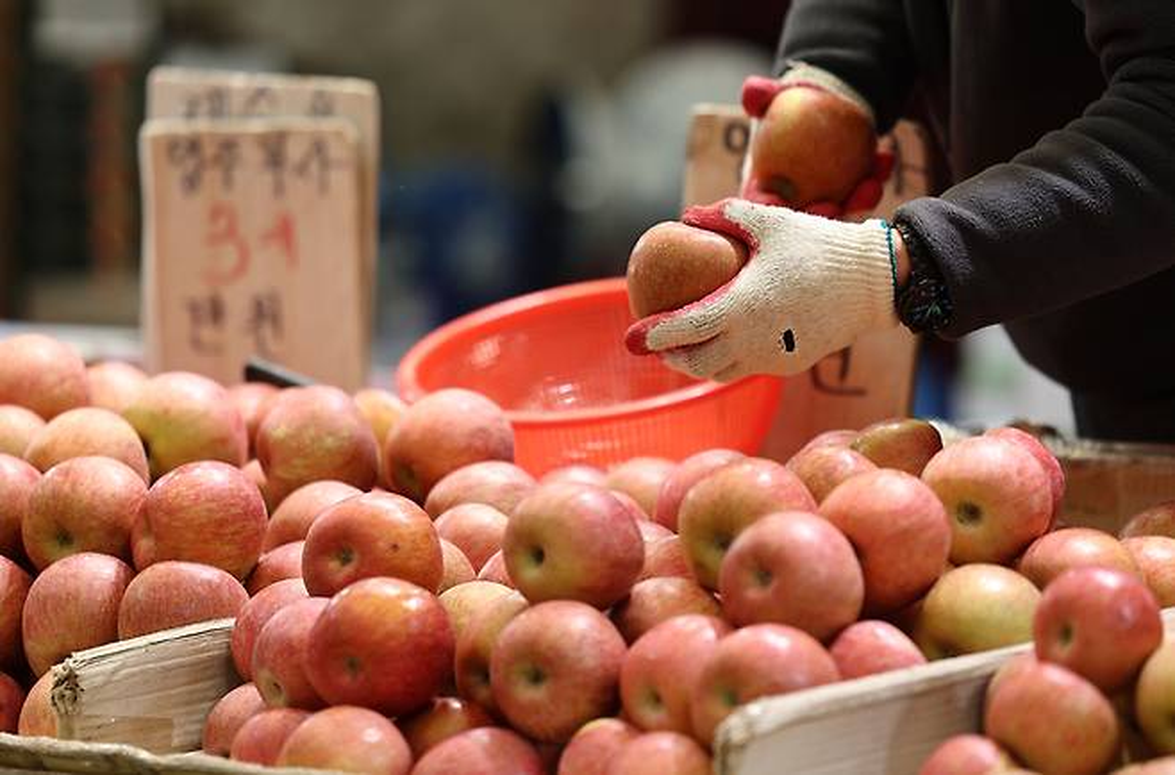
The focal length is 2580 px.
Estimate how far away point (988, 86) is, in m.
1.831
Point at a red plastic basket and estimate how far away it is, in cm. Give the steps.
Pixel: (583, 383)
Endpoints: (418, 343), (768, 425)
Size in the image = √((768 − 418)² + (425 − 343)²) = 359 px
Physical size ≈ 28.6 cm
Distance = focal length × physical size ÷ size in the image = 2580 × 28.6 ÷ 359 = 205.5 cm
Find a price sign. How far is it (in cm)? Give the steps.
Pixel: (254, 247)
Endpoints: (229, 122), (279, 361)
Size in the image = √((279 − 229)² + (361 − 122)²) = 244 px
Physical size ≈ 20.9 cm
Distance = focal length × physical size ÷ size in the image = 2580 × 20.9 ÷ 244 = 221.0 cm
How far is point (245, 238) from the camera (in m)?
2.213
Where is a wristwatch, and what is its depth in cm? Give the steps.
Pixel: (922, 290)
Endpoints: (908, 225), (931, 333)
Size in the image = √((931 − 908)² + (333 − 225)²) = 110 px
Physical size ≈ 6.8 cm
Distance = focal length × physical size ÷ size in the image = 2580 × 6.8 ÷ 110 = 159.5 cm
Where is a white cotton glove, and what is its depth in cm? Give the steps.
Pixel: (779, 295)
Endpoints: (629, 349), (890, 249)
Size in the image = √((890 − 629)² + (349 − 249)²) = 280 px
Physical size ≈ 17.2 cm
Distance = focal length × physical size ÷ size in the image = 2580 × 17.2 ÷ 280 = 158.5 cm
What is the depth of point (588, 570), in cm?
142.8
